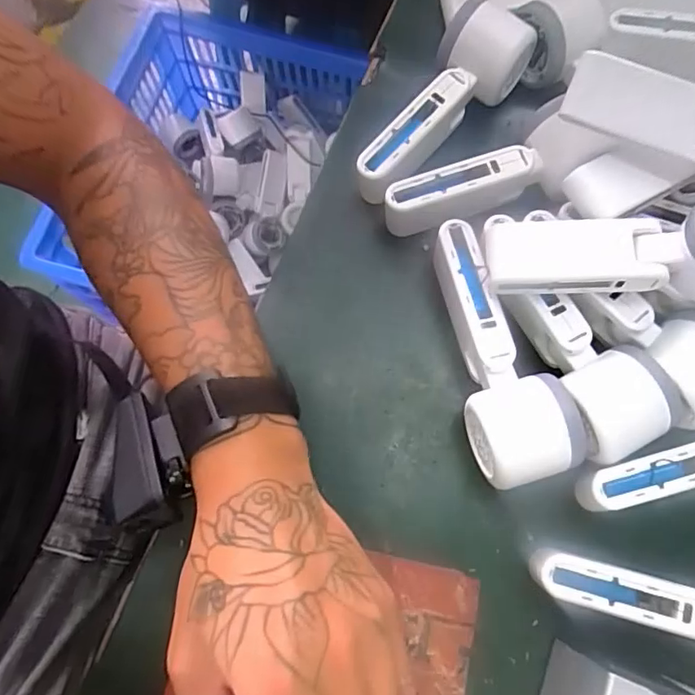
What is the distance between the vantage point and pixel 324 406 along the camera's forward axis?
1.145 feet

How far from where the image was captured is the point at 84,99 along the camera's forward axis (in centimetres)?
30.6

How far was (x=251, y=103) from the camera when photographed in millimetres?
863

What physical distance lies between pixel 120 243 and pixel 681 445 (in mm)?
335

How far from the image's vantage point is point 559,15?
36.5cm

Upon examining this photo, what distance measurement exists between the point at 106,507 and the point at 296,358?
0.685ft

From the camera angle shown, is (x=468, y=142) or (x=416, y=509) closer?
(x=416, y=509)

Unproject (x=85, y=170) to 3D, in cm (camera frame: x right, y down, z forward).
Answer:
(-14.2, -9.7, 31.0)

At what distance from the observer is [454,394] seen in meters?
0.357

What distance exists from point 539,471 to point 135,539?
0.338 metres

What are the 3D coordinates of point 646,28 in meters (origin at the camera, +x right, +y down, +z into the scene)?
(0.197, -0.210, 0.341)

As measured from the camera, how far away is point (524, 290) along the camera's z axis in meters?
0.323

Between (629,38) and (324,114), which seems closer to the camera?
(629,38)

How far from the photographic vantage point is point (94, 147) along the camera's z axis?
0.313m

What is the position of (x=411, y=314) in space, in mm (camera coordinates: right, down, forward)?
(45, -23, 368)

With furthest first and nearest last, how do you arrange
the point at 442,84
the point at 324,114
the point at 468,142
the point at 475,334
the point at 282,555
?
the point at 324,114 > the point at 468,142 > the point at 442,84 > the point at 475,334 > the point at 282,555

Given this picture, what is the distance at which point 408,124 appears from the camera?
1.193 ft

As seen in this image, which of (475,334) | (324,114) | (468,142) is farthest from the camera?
(324,114)

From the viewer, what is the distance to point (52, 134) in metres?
0.301

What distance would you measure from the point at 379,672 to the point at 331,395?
165 mm

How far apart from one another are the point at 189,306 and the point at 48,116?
0.122 meters

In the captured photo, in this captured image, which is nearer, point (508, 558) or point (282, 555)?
point (282, 555)

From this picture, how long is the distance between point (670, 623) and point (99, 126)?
0.407 meters
